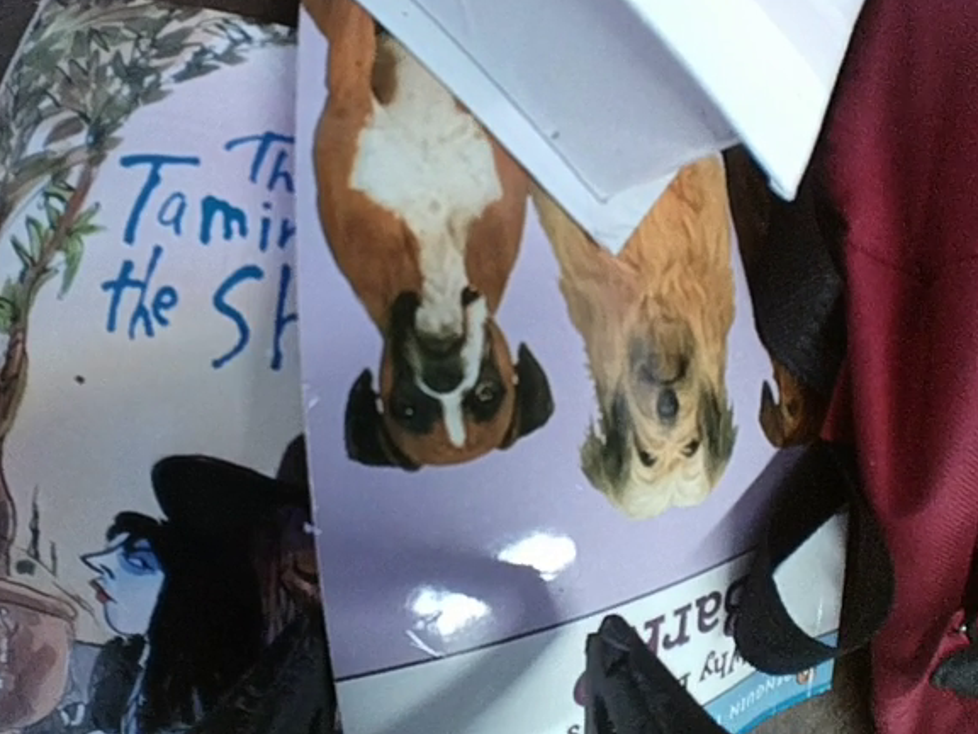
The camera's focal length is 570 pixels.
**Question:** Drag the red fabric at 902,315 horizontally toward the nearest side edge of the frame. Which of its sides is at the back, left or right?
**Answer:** left

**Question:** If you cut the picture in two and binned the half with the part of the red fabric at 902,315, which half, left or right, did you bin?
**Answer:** right

